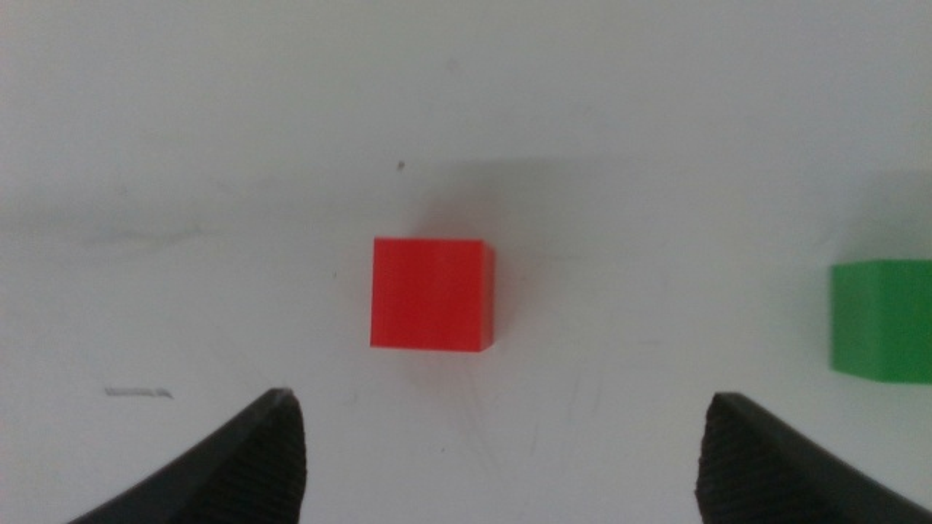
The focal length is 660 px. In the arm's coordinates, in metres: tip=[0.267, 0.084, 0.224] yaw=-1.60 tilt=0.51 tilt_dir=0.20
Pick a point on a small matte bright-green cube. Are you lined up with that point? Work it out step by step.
Small matte bright-green cube: at (881, 288)
Spot straight below the gripper: (531, 391)
Offset right in the image ≈ 0.140 m
Offset up in the image ≈ 0.044 m
Image right, in the arm's axes = (cos(yaw), sin(yaw)) = (cos(-1.60), sin(-1.60)) = (-0.029, -1.000)
Image up, in the arm's axes = (-sin(yaw), cos(yaw)) = (1.000, -0.029)
Move = offset right × image right + offset up × image up = 0.140 × (-0.029, -1.000) + 0.044 × (1.000, -0.029) = (0.040, -0.141) m
New position = tip + move = (0.267, 0.084) + (0.040, -0.141) = (0.307, -0.057) m
Length of the move = √(0.040² + (-0.141)²) = 0.147 m
Lined up (within 0.02 m)? 0.147 ≥ 0.02, so no
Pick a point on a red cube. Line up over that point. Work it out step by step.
Red cube: at (431, 271)
Spot straight below the gripper: (531, 391)
Offset right in the image ≈ -0.041 m
Offset up in the image ≈ 0.053 m
Image right, in the arm's axes = (cos(yaw), sin(yaw)) = (cos(-1.60), sin(-1.60)) = (-0.029, -1.000)
Image up, in the arm's axes = (-sin(yaw), cos(yaw)) = (1.000, -0.029)
Move = offset right × image right + offset up × image up = -0.041 × (-0.029, -1.000) + 0.053 × (1.000, -0.029) = (0.054, 0.039) m
New position = tip + move = (0.267, 0.084) + (0.054, 0.039) = (0.321, 0.123) m
Length of the move = √(0.054² + 0.039²) = 0.067 m
Lined up to begin with (within 0.02 m)? 0.067 ≥ 0.02, so no
